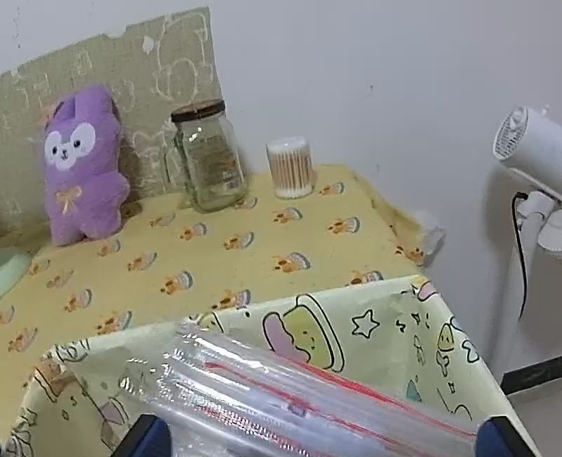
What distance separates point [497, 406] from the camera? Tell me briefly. 4.8 inches from the camera.
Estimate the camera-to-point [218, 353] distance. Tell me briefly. Roughly 4.5 inches.
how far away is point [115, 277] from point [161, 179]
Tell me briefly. 10.0 inches or so.
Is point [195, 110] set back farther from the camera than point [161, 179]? Nope.
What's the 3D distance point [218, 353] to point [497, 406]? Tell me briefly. approx 3.7 inches
